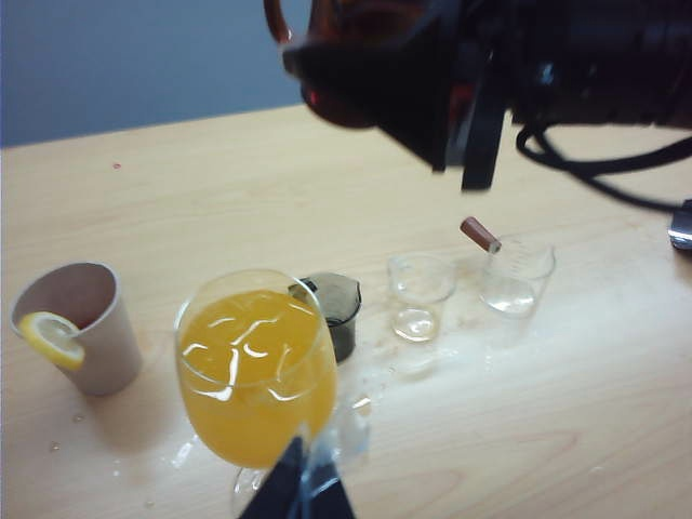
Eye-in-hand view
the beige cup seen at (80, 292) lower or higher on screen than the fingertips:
higher
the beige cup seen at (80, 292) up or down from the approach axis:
down
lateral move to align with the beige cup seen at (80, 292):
left: 21 cm
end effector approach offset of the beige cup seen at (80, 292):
27 cm
